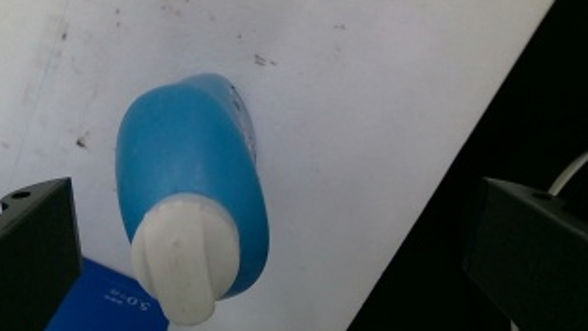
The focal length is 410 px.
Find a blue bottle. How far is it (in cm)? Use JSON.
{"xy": [193, 207], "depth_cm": 12.5}
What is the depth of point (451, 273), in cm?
42.8
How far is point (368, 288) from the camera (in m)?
0.34
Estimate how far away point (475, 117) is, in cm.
29.9
